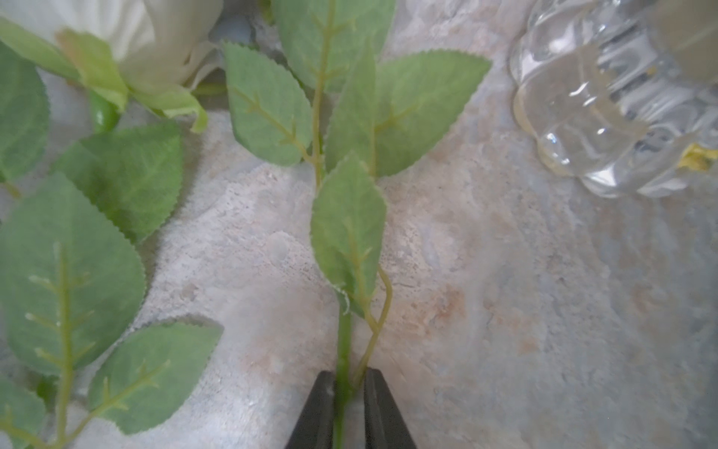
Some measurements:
### Estimate how far from the lens the surface at [152, 161] is. Use inches. A rough figure will do.
Approx. 4 in.

### Range to the surface at [416, 410]? Use inches. A rough figure will do.
Approx. 4 in.

### Say the depth of the surface at [101, 408]. Use inches. A rough figure will do.
Approx. 4 in.

### Report the point-to-point distance between the surface at [518, 200] and the surface at [152, 161]. Use inches. A rough figure will do.
Approx. 6 in.

### What's the z-distance of the surface at [610, 140] from the camera? Use inches. A rough figure will do.
Approx. 4 in.

### What's the camera depth reading for the surface at [221, 407]? Use inches. A rough figure will do.
Approx. 4 in.

### what's the real distance the surface at [610, 140] to the surface at [101, 408]
Use inches. A rough figure will do.
Approx. 8 in.

